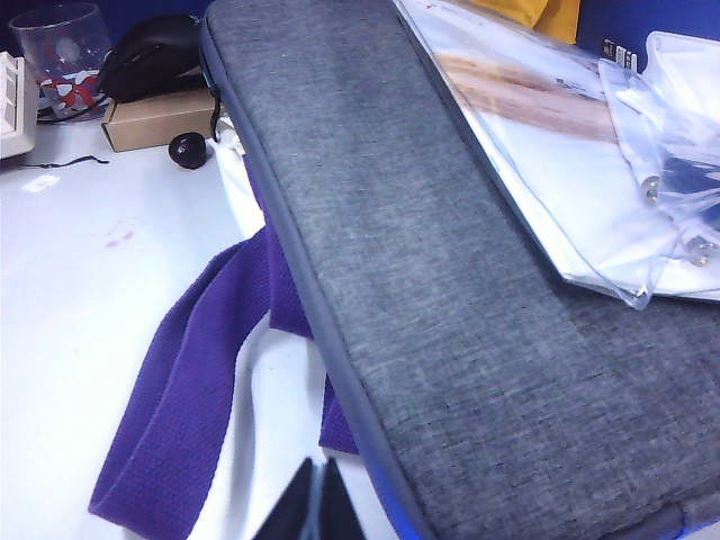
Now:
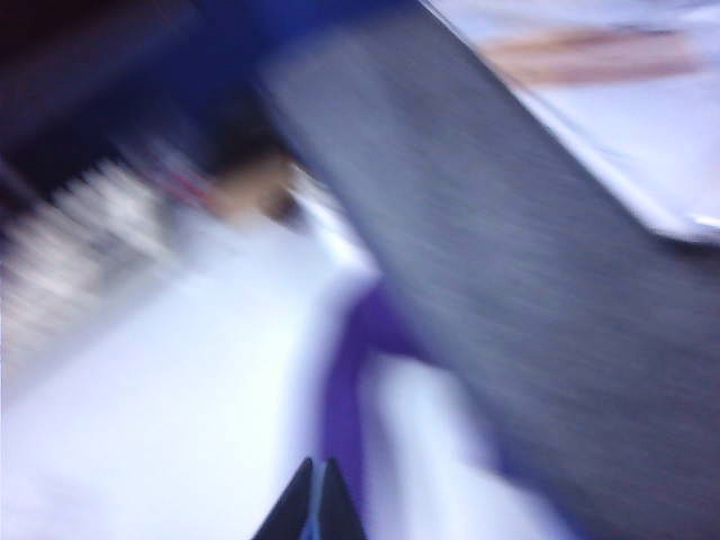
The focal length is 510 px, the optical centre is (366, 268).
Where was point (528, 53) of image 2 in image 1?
[478, 75]
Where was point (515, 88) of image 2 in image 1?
[460, 102]
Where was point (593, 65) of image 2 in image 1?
[532, 108]
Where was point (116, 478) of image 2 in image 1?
out of view
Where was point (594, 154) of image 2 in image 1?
[520, 189]
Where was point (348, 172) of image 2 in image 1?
[272, 131]
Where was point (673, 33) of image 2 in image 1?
[607, 104]
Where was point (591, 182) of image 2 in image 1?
[506, 215]
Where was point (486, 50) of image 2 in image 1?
[441, 60]
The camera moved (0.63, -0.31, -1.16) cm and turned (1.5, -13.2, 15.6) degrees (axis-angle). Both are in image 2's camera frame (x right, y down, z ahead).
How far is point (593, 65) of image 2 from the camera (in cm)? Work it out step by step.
Match in image 1: (532, 108)
Lens distortion: small
Without the rotation = (532, 108) rotated by (-1.5, 13.2, -15.6) degrees = (617, 49)
Shift in x = 617 - 593 = 24 px
Pixels from centre = 617 - 366 = 251 px
Depth = (focal length × move right - pixels from centre × move ahead) / shift = (510 × 0.63 - 251 × (-1.16)) / 24 = (321.3 - (-291.16)) / 24 = 612.46 / 24 = 25.5 cm
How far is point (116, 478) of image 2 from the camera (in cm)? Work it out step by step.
Match in image 1: out of view, so can't triangulate
Estimated depth ≈ 33.1 cm
